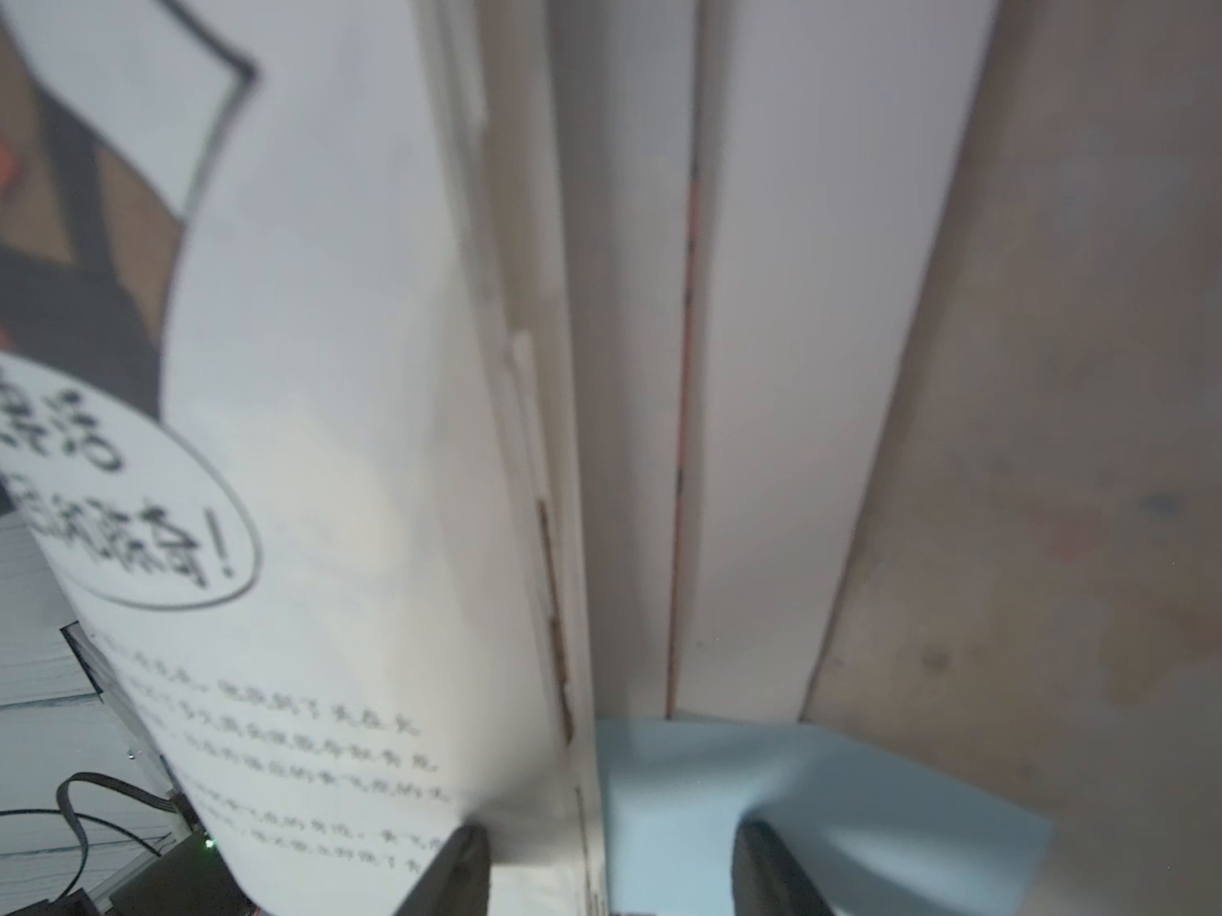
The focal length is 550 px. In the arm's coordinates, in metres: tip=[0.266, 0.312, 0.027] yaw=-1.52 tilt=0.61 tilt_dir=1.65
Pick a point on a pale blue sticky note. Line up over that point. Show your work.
Pale blue sticky note: at (852, 816)
Where the gripper would land: (613, 825)
Offset right in the picture: about 0.034 m
Offset up in the picture: about 0.017 m
Picture right, in the arm's axes = (cos(yaw), sin(yaw)) = (cos(-1.52), sin(-1.52)) = (0.051, -0.999)
Picture up, in the arm's axes = (-sin(yaw), cos(yaw)) = (0.999, 0.051)
Move = offset right * picture right + offset up * picture up = 0.034 * (0.051, -0.999) + 0.017 * (0.999, 0.051) = (0.019, -0.033) m
Goal = tip + move = (0.266, 0.312) + (0.019, -0.033) = (0.285, 0.279) m
Distance to move = sqrt(0.019^2 + (-0.033)^2) = 0.038 m
Already lined up (within 0.02 m)? 0.038 >= 0.02, so no
